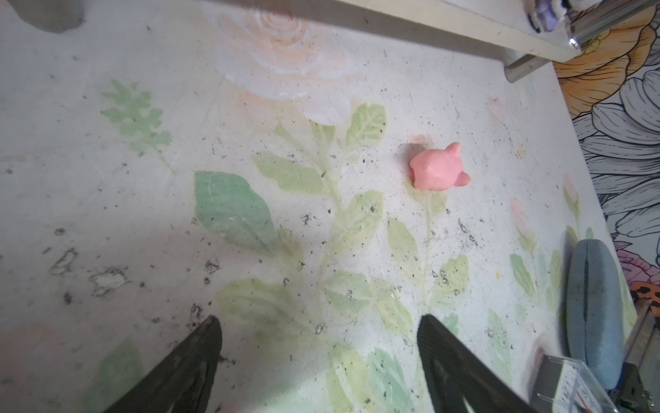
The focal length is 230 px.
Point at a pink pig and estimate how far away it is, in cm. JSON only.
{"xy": [436, 167], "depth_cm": 17.1}
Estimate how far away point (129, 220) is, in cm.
10.1
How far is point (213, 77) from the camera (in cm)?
13.1
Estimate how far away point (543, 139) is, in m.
0.346
